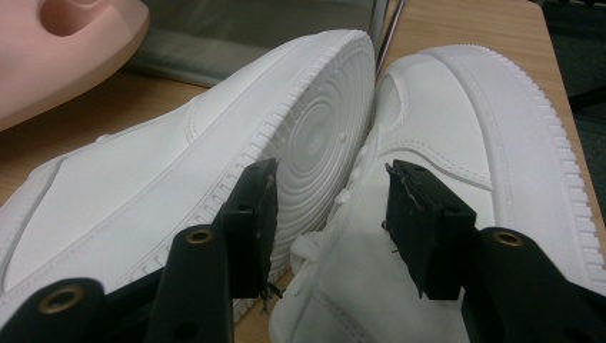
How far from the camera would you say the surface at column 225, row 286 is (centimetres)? Roughly 5.6 centimetres.
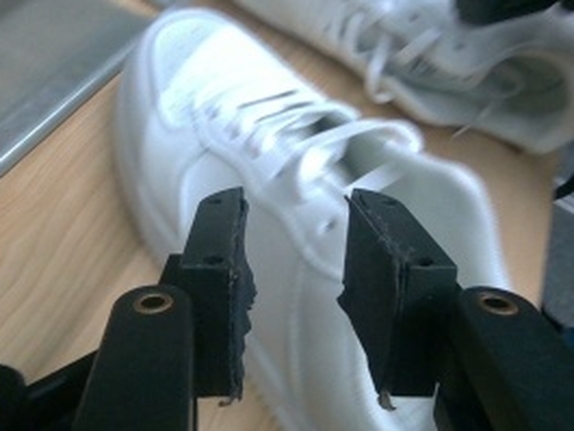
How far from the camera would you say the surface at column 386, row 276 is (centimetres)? Roughly 8.3 centimetres.
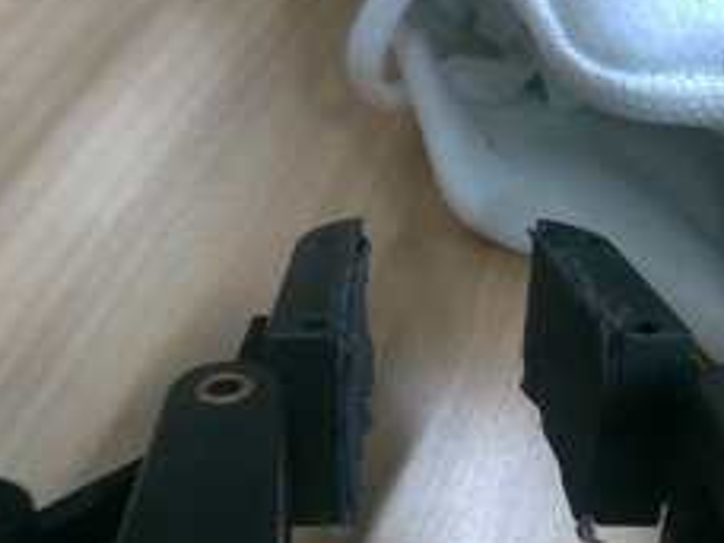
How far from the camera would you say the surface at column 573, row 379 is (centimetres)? Roughly 8.1 centimetres.
